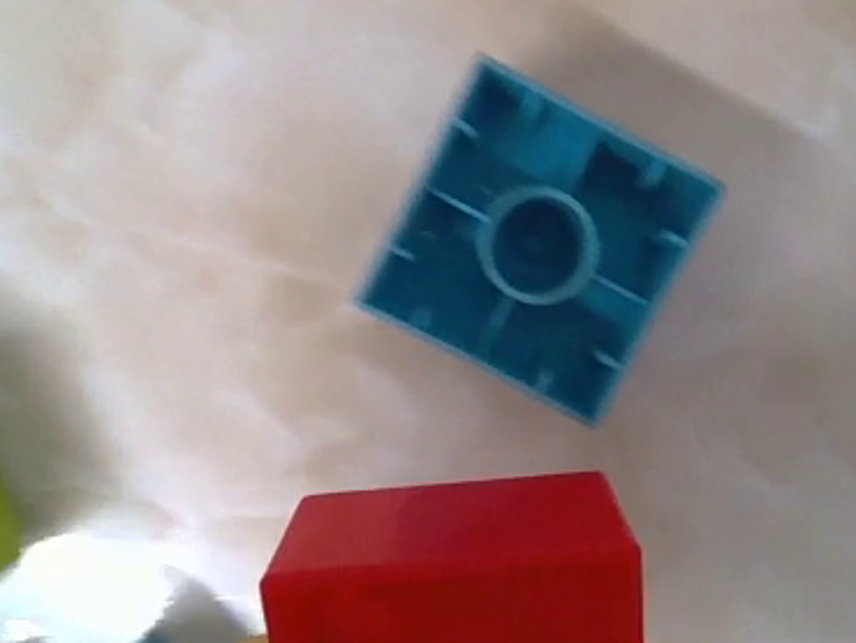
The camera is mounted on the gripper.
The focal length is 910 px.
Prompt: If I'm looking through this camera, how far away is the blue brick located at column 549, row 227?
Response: 4.2 inches

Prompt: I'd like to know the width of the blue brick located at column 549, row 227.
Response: 1.2 inches

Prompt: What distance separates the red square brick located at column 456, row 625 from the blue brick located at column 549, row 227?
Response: 2.0 inches

